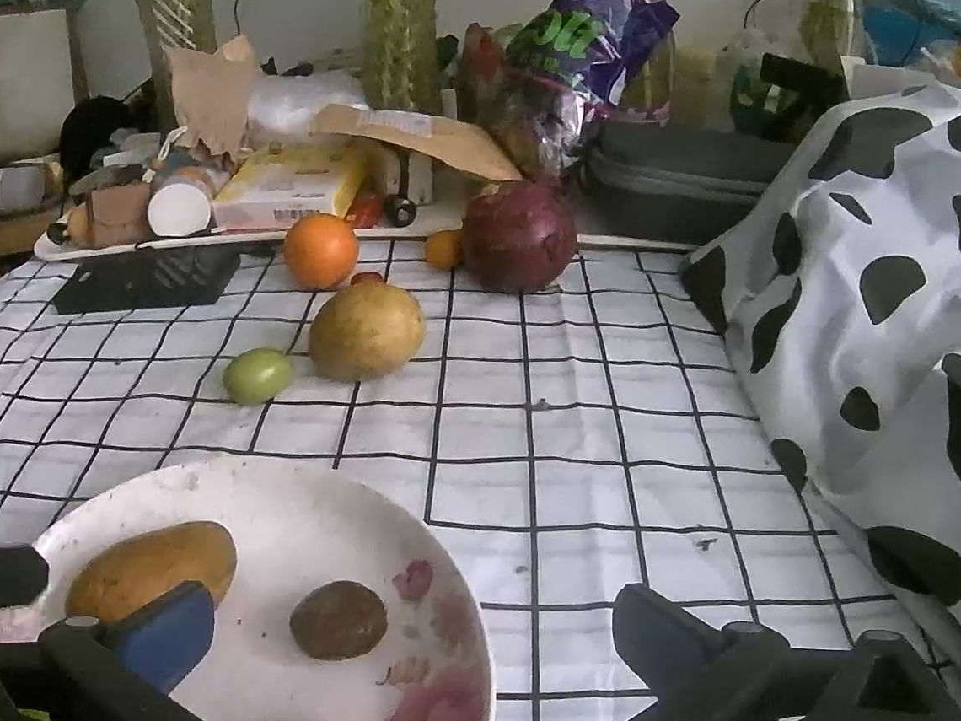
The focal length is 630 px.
**From the viewpoint of someone facing the lens, which side is the mango at (x=152, y=573) on when compared to the orange at (x=320, y=250), right or left?**
right

**Is pulling the orange at (x=320, y=250) to the left in the photo a way to move it away from the mango at (x=152, y=573)?**
no

**Compared with the spot now at the image centre, does the plate at (x=289, y=499) slip out of the picture later or earlier when the camera turns right?**
earlier

**To centre the plate at (x=289, y=499) in a zoomed-in view, which direction should the view window pan, left or right?**
left

